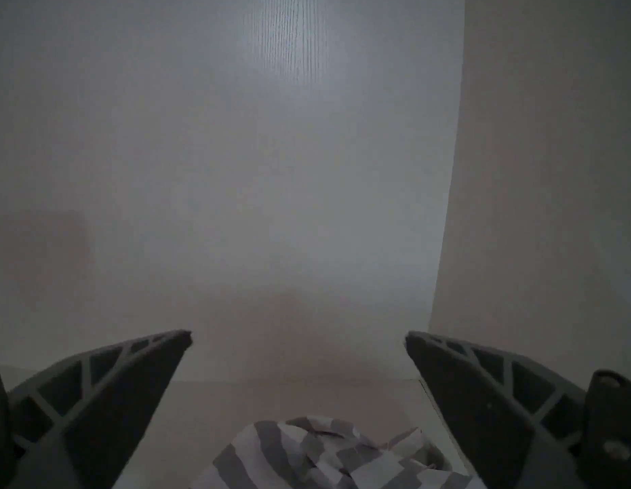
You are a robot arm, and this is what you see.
Q1. I want to know how far the spot at x=144, y=206 is from the camera. Use a full sentence.
A1. Looking through the camera, the spot at x=144, y=206 is about 0.400 m away.

Q2. Need depth of the spot at x=271, y=383 from the camera. Use a full sentence.
A2. The spot at x=271, y=383 has a depth from the camera of 0.495 m.

Q3. From where the camera stands, is the spot at x=367, y=455 or the spot at x=260, y=0 closer? Use a full sentence.
A3. Looking at the spot at x=367, y=455 and the spot at x=260, y=0, the camera sits closer to the spot at x=367, y=455.

Q4. Tell me the distance from the camera to the spot at x=389, y=231. Use a full sentence.
A4. From the lens, the spot at x=389, y=231 is about 0.438 m away.

